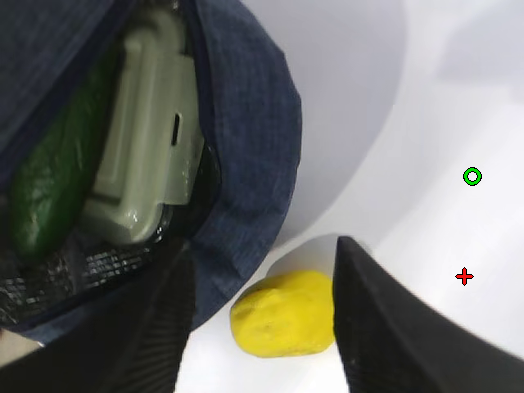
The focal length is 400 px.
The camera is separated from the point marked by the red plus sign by 21.1 centimeters.
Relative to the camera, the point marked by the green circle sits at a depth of 21.7 centimeters.
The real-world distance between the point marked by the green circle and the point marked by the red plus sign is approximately 5.3 centimeters.
